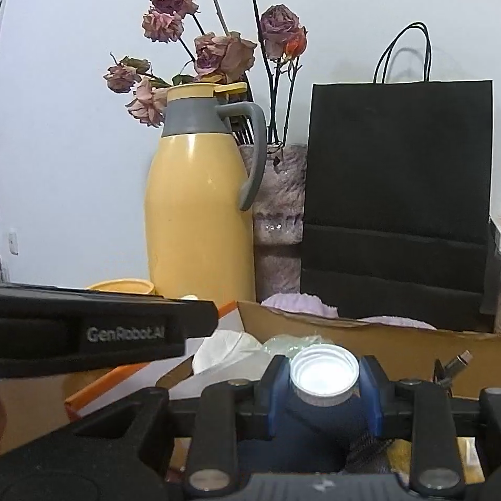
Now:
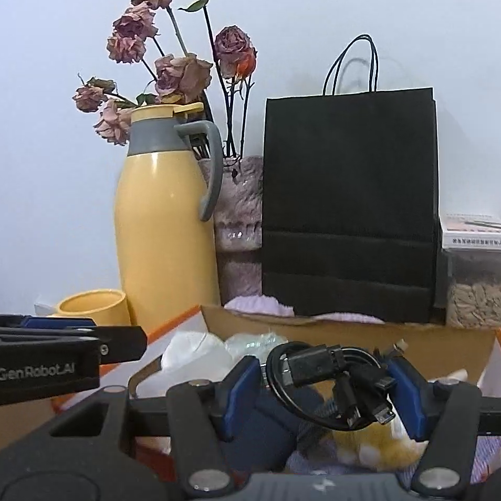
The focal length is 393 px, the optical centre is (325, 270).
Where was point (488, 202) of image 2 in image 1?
out of view
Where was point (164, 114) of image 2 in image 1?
[204, 93]
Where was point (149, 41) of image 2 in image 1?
[188, 18]
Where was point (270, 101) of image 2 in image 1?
[317, 87]
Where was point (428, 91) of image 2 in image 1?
[486, 83]
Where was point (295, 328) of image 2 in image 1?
[342, 331]
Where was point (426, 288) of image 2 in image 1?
[476, 292]
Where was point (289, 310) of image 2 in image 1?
[333, 311]
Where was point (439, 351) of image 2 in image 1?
[497, 362]
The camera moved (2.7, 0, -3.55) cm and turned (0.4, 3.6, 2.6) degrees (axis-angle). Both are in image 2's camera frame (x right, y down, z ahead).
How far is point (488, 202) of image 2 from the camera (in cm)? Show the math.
Same point in image 1: out of view, so can't triangulate
Estimated depth ~ 56.8 cm
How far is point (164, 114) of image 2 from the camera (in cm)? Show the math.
Same point in image 1: (204, 93)
Lens distortion: too large to triangulate
Estimated depth ~ 44.0 cm
